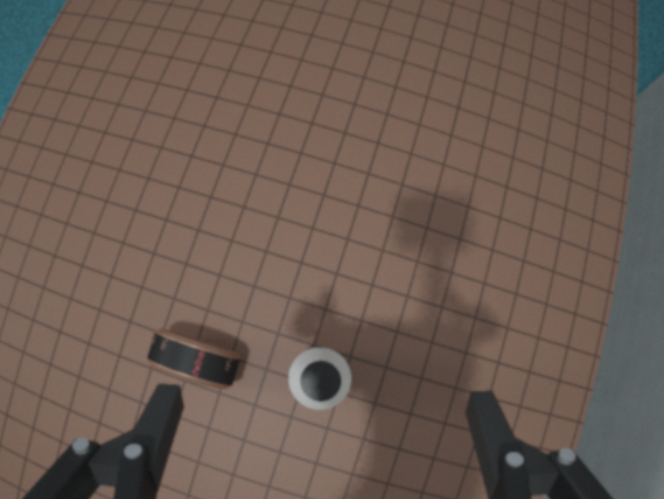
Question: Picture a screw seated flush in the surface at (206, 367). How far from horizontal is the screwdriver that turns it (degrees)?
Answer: about 59°

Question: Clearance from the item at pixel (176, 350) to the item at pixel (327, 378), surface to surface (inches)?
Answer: about 1.9 inches

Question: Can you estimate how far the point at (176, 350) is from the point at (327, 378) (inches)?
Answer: about 5.7 inches

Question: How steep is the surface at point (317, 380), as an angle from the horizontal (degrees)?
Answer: about 0°

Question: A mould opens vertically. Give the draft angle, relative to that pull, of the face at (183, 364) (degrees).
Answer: about 87°

